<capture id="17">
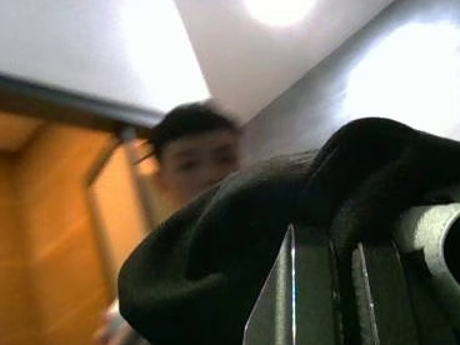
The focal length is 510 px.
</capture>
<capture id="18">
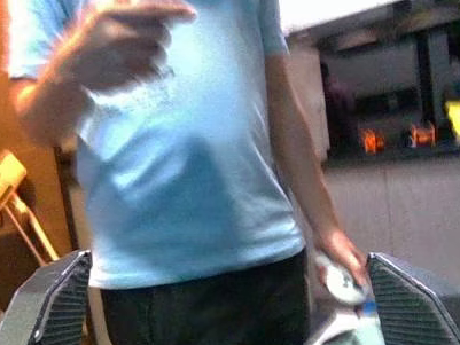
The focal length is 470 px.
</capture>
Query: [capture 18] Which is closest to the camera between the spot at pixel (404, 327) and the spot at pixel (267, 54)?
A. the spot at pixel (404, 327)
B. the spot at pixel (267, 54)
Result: A
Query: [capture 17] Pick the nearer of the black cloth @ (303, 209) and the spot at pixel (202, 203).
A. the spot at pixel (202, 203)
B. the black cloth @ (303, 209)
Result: B
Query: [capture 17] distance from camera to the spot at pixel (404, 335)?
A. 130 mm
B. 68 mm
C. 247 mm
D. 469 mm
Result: B
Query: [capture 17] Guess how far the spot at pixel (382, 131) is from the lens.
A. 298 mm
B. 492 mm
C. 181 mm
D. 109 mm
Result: D
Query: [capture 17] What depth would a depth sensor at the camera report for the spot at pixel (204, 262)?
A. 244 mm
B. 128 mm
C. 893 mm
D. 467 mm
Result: B
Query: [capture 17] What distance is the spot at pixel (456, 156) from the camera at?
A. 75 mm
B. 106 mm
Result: B
